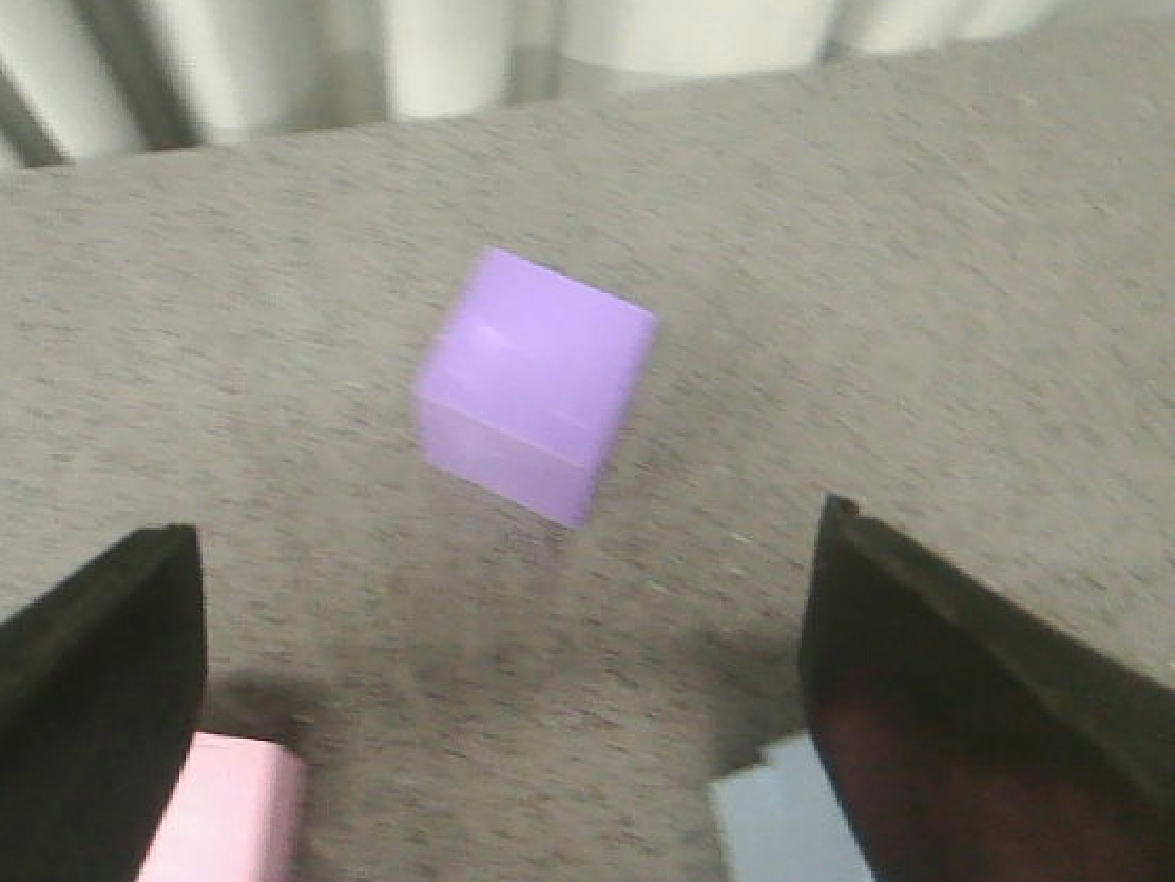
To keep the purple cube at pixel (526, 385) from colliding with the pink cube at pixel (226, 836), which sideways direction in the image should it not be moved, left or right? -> left
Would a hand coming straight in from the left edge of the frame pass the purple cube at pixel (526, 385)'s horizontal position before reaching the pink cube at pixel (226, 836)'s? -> no
